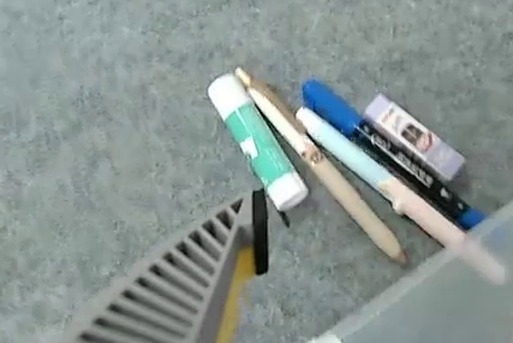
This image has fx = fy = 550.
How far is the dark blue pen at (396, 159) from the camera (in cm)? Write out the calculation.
Actual size ≈ 12.5 cm
Edges: (303, 85), (476, 223)
Apparent size = √((476 − 303)² + (223 − 85)²) = 221 px
Depth = focal length × actual size ÷ apparent size = 550 × 12.5 ÷ 221 = 31.1 cm
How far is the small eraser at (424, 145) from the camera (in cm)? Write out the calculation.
Actual size ≈ 6.3 cm
Edges: (370, 102), (458, 173)
Apparent size = √((458 − 370)² + (173 − 102)²) = 113 px
Depth = focal length × actual size ÷ apparent size = 550 × 6.3 ÷ 113 = 30.7 cm
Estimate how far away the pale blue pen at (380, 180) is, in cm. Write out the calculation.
Actual size ≈ 14.4 cm
Edges: (297, 113), (503, 281)
Apparent size = √((503 − 297)² + (281 − 113)²) = 266 px
Depth = focal length × actual size ÷ apparent size = 550 × 14.4 ÷ 266 = 29.8 cm
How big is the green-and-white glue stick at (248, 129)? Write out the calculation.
Actual size ≈ 8.8 cm
Edges: (216, 78), (295, 204)
Apparent size = √((295 − 216)² + (204 − 78)²) = 149 px
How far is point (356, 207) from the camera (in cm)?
29.8
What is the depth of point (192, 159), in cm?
31.5
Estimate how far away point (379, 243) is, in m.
0.29
